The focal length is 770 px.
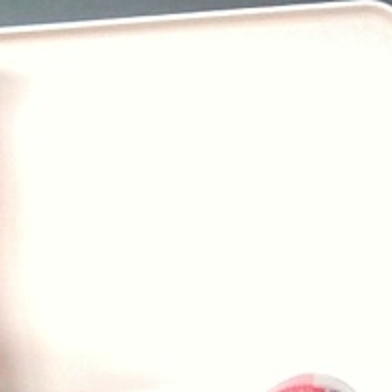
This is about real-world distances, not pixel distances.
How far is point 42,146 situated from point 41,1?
9.5cm

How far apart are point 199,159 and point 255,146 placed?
39 millimetres

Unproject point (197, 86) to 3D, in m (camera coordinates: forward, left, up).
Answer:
(0.522, -0.004, 0.070)

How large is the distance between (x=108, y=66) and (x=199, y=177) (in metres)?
0.10

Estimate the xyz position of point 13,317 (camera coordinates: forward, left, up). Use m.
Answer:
(0.565, 0.126, -0.087)

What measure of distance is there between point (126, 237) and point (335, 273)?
0.474ft

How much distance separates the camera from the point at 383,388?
1.598 ft

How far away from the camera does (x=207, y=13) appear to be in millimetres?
520

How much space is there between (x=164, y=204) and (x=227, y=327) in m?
0.09

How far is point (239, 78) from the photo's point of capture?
1.683 ft

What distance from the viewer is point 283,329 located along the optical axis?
50.8 cm

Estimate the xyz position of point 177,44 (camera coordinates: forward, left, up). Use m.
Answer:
(0.525, 0.009, 0.097)

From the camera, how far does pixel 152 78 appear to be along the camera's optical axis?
0.53 metres

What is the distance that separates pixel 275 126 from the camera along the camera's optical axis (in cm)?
50.7

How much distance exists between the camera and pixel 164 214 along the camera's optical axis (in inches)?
20.88

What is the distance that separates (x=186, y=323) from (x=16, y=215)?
0.14 meters

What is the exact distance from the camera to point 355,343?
493 mm

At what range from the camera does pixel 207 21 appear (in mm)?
519
